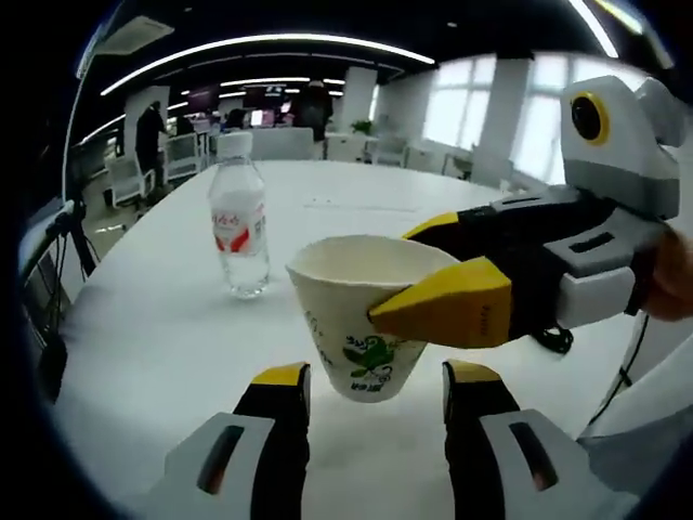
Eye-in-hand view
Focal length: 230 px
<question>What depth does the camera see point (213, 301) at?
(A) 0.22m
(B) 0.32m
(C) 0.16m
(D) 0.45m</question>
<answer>A</answer>
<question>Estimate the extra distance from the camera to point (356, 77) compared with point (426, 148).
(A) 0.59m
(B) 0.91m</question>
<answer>B</answer>
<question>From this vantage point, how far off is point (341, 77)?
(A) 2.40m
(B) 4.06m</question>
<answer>B</answer>
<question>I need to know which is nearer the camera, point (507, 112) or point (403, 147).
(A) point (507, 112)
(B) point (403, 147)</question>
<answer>A</answer>
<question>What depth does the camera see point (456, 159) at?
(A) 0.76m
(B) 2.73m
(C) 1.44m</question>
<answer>B</answer>
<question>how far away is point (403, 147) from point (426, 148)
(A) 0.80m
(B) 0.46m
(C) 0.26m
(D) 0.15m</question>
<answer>B</answer>
